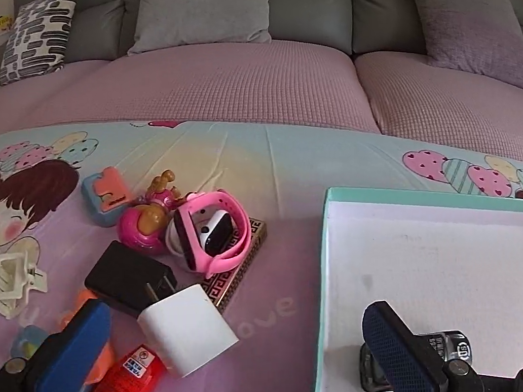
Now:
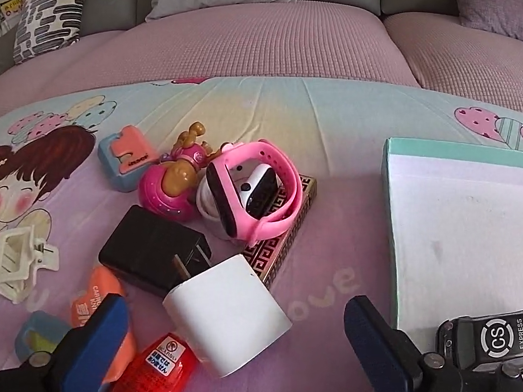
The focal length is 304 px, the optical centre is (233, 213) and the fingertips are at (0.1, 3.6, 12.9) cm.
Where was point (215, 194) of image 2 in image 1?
[180, 234]
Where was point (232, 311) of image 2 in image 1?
[191, 329]
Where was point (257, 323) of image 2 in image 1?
[210, 339]
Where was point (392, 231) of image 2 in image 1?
[322, 269]
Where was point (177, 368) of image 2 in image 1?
[148, 372]
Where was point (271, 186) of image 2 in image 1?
[227, 228]
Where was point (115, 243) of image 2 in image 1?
[97, 272]
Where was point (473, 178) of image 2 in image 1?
[410, 219]
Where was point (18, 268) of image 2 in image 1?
[12, 289]
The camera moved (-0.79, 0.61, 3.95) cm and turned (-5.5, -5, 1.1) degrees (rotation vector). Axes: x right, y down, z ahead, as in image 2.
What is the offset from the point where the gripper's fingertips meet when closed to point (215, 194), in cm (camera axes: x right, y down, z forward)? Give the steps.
In image 1: (180, 234)
Lens distortion: too large to triangulate
Estimated depth ~ 16.1 cm
Right of the camera = (x - centre x) * depth / focal length = (215 - 233) * 16.1 / 304 = -1.0 cm
Down from the camera = (y - centre y) * depth / focal length = (194 - 213) * 16.1 / 304 = -1.0 cm
Offset = (right, down, depth) - fingertips = (-1.0, -1.0, 16.1) - (0.1, 3.6, 12.9) = (-1.1, -4.6, 3.2) cm
Between the fingers? no
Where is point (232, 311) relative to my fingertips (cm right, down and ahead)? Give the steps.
In image 1: (191, 329)
Lens distortion: too large to triangulate
Estimated depth ~ 11.9 cm
Right of the camera ~ -0.1 cm
Down from the camera ~ 4.0 cm
Offset = (right, down, depth) - fingertips = (-0.1, 4.0, 11.9) - (0.1, 3.6, 12.9) = (-0.2, 0.4, -1.0) cm
Between the fingers? yes
